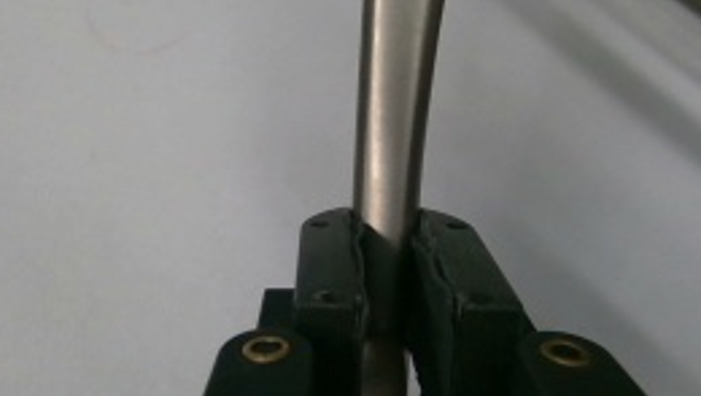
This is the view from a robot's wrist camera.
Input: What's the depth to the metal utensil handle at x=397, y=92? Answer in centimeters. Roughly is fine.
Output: About 9 centimeters
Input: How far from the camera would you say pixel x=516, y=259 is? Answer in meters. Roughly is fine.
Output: About 0.14 meters
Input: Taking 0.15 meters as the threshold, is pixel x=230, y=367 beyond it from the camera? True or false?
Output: False
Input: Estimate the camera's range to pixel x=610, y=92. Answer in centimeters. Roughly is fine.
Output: About 15 centimeters
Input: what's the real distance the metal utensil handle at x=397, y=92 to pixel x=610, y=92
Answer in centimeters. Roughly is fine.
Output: About 9 centimeters
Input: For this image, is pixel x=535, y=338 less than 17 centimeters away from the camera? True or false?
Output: True
